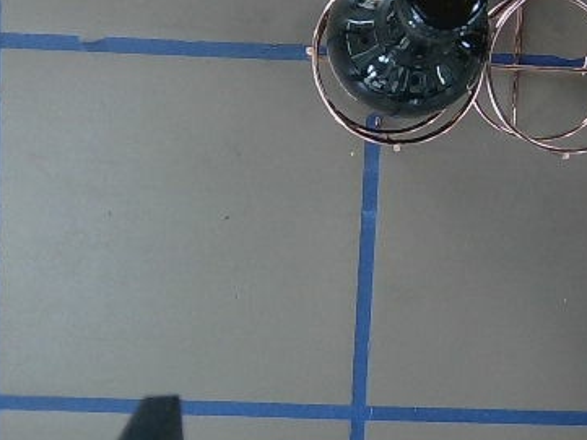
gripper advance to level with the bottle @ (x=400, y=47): 14.3cm.
